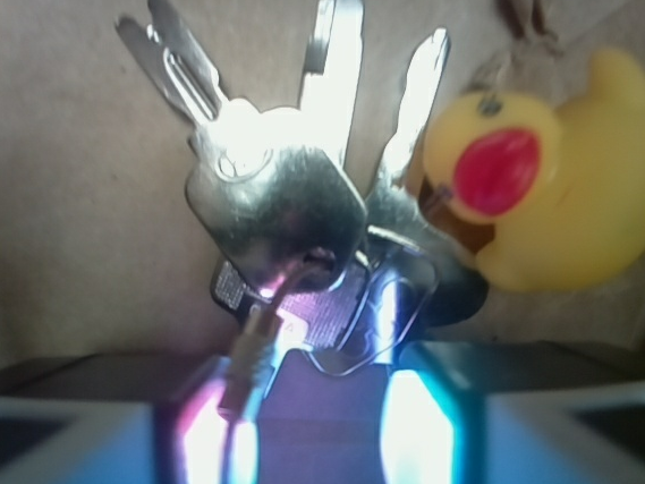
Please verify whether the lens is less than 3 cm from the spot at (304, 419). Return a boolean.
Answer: false
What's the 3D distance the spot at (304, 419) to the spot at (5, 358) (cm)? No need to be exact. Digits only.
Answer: 5
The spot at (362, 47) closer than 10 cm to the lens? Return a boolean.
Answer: true
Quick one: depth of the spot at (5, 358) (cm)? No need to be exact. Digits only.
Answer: 6
